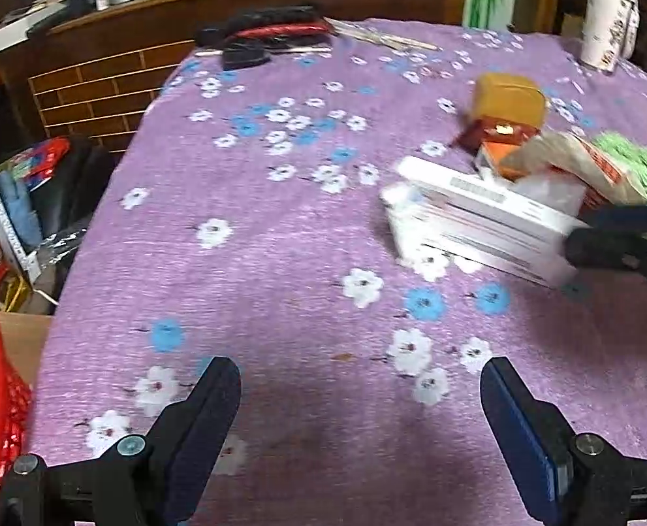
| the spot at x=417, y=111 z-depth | 378 mm |
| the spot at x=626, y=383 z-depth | 167 mm |
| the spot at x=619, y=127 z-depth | 380 mm |
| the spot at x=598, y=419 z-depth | 156 mm |
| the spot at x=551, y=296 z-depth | 212 mm |
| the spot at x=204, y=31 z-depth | 525 mm |
